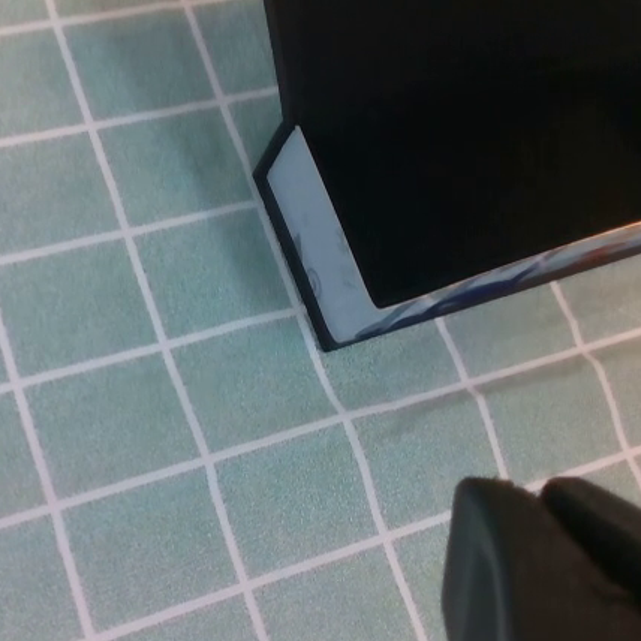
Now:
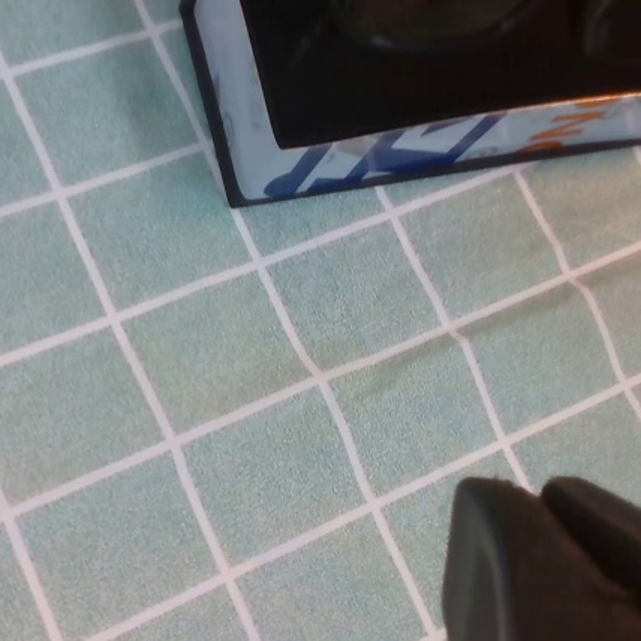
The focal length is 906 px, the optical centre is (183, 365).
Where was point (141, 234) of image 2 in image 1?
[195, 274]
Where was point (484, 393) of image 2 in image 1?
[495, 446]
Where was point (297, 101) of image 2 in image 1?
[344, 168]
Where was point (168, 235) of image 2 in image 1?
[219, 278]
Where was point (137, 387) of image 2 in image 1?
[179, 407]
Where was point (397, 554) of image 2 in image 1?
[403, 585]
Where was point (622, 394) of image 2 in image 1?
[624, 462]
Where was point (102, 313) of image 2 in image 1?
[154, 340]
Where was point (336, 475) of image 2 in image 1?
[352, 506]
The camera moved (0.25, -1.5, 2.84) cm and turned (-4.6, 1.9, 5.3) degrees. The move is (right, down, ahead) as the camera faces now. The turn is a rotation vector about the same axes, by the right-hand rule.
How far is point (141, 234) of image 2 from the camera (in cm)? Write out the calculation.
Match in image 1: (195, 274)
Lens distortion: small
Without the rotation = (195, 274) rotated by (4.6, -1.9, -5.3) degrees = (153, 200)
Parallax in y = 200 − 234 = -34 px
Pixels from centre = 200 − 365 = -165 px
Depth = (focal length × move down − pixels from centre × move ahead) ÷ parallax = (906 × (-1.5) − (-165) × 2.84) ÷ (-34) = (-1359 − (-468.6)) ÷ (-34) = -890.4 ÷ (-34) = 26.2 cm
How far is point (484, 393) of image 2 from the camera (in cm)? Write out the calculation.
Match in image 1: (495, 446)
Lens distortion: small
Without the rotation = (495, 446) rotated by (4.6, -1.9, -5.3) degrees = (464, 345)
Parallax in y = 345 − 393 = -48 px
Pixels from centre = 345 − 365 = -20 px
Depth = (focal length × move down − pixels from centre × move ahead) ÷ parallax = (906 × (-1.5) − (-20) × 2.84) ÷ (-48) = (-1359 − (-56.8)) ÷ (-48) = -1302.2 ÷ (-48) = 27.1 cm
